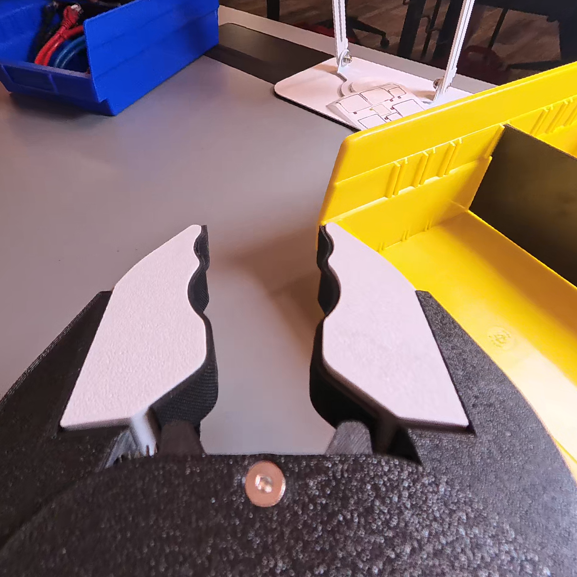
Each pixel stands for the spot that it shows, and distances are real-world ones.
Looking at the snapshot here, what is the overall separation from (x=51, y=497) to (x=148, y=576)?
0.021 meters

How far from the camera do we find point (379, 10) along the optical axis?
2.831 metres

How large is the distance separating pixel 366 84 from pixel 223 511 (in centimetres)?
47.4

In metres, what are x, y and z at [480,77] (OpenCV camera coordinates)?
(0.910, -1.025, 1.556)

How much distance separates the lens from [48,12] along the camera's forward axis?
0.396 metres

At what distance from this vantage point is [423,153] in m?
0.208

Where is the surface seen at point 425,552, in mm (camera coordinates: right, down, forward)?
(17, 33, 49)

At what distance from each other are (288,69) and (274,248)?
34.9 cm

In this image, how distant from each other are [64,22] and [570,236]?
0.610 m

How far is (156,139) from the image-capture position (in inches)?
13.61

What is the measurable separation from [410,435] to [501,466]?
0.046 ft

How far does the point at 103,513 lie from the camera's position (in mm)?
49

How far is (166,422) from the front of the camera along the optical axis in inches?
2.72

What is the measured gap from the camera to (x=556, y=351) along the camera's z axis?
0.725 feet

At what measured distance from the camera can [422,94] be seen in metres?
0.391

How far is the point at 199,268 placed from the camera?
0.099 meters

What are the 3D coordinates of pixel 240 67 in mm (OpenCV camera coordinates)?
(-73, -333, 456)
